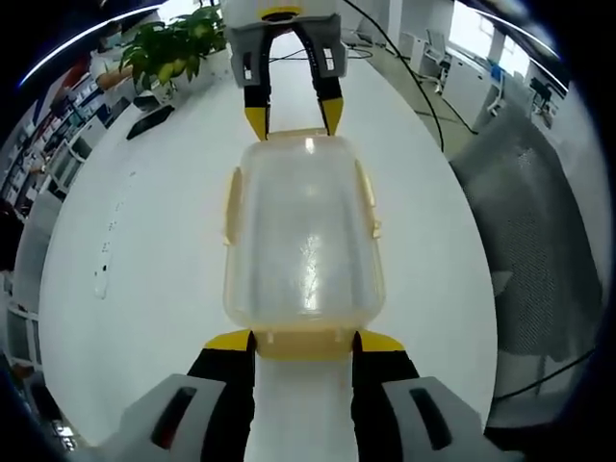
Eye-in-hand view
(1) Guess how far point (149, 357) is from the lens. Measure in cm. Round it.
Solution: 16 centimeters
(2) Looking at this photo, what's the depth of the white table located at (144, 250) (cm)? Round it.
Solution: 22 centimeters
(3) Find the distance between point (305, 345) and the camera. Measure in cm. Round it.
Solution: 11 centimeters
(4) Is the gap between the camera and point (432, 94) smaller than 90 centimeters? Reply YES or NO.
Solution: NO
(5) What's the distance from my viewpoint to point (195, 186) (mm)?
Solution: 262 millimeters
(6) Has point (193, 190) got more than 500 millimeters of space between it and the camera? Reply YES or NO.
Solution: NO
